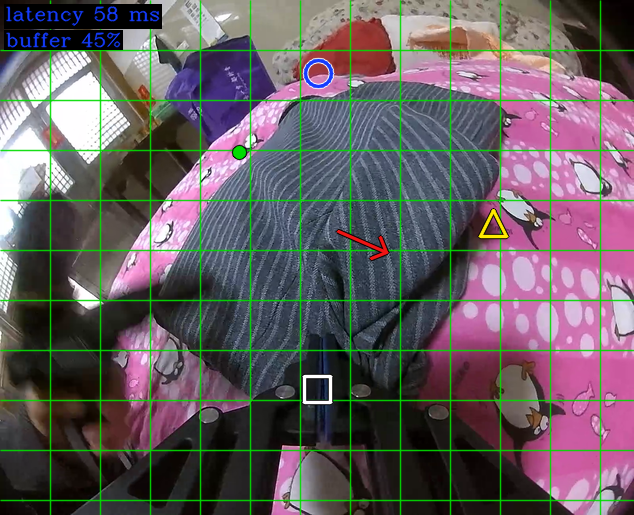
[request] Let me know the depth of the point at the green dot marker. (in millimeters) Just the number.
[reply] 387
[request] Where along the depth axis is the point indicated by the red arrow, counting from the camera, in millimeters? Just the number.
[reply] 114
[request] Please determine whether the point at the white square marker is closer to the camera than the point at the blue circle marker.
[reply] Yes.
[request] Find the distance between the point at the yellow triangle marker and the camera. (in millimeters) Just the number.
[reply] 139
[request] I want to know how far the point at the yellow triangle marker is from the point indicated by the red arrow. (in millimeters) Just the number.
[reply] 99
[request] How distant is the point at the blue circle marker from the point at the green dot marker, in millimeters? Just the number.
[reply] 597
